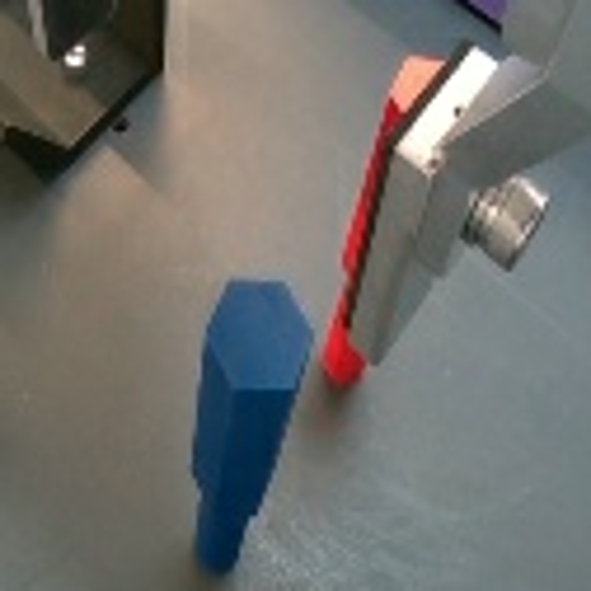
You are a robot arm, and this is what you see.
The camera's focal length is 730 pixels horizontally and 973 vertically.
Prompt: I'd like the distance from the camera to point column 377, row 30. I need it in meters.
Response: 0.345

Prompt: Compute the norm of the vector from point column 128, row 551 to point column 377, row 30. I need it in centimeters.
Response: 21.2

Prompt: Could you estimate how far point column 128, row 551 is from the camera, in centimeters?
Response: 22.7

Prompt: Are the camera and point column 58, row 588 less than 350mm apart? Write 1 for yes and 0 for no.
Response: 1

